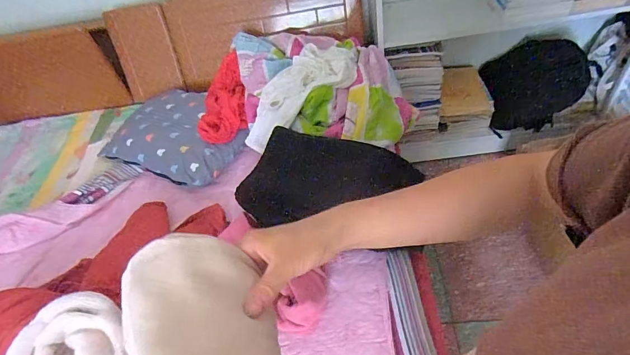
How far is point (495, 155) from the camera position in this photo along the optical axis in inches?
67.27

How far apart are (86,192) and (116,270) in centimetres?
39.4

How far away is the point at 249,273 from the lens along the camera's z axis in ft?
1.104

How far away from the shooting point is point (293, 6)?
4.687ft

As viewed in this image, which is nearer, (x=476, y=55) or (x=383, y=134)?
(x=383, y=134)

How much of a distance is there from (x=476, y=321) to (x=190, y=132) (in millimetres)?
1159

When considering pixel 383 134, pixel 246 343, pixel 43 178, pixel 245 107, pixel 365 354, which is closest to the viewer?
pixel 246 343

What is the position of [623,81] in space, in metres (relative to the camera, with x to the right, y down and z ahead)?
(1.127, -0.351, 1.351)

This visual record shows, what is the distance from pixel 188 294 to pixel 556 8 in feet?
4.754

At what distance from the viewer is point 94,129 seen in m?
1.511

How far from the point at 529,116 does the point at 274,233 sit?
1.557 metres

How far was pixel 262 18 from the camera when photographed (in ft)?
4.812

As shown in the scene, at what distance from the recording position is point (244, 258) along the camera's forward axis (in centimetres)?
34.3

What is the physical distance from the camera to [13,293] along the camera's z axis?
38.06 inches

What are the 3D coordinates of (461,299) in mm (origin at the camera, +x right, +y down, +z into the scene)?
(506, 421, 1279)

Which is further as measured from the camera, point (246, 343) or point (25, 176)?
point (25, 176)

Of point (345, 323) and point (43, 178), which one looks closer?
point (345, 323)

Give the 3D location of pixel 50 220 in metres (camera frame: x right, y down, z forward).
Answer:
(-0.843, 0.137, 1.180)

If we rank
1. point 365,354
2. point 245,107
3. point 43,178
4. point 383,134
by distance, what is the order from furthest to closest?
point 43,178
point 245,107
point 383,134
point 365,354

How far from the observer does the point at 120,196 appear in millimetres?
1247

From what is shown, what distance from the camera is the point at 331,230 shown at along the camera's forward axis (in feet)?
1.160

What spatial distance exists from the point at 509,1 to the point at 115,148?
4.676ft

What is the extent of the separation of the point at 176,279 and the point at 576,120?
1744 mm
